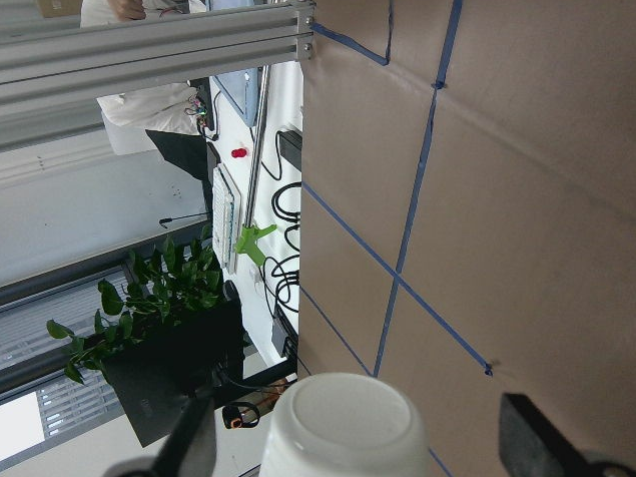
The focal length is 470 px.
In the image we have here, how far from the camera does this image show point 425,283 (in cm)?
54.6

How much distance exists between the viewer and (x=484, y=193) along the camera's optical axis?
42.3cm

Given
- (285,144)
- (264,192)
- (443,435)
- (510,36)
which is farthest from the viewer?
(264,192)

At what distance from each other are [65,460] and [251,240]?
2172 mm

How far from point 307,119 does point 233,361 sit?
788mm

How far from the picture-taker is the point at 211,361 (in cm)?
117.4

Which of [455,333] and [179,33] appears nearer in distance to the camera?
[179,33]

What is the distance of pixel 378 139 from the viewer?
533 millimetres

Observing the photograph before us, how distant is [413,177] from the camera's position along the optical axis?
0.503 meters

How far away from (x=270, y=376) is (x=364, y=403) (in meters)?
1.119

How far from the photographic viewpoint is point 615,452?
1.288ft

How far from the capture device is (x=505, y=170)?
0.395 meters

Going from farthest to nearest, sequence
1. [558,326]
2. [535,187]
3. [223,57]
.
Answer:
[223,57] → [558,326] → [535,187]

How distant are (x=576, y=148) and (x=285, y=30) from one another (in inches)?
13.82

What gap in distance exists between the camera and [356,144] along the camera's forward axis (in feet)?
1.884

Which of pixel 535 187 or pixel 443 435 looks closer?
pixel 535 187

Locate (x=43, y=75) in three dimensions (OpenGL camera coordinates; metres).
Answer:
(-0.258, 0.153, -0.436)

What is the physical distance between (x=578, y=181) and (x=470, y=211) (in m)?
0.115

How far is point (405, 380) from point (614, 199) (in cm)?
42.3

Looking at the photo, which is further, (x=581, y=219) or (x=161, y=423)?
(x=161, y=423)

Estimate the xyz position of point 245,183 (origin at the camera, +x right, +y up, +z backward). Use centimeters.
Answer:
(-18.6, 14.1, -120.3)

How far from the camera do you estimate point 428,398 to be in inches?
24.80

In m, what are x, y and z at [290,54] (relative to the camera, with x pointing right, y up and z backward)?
(-0.033, 0.222, -0.562)
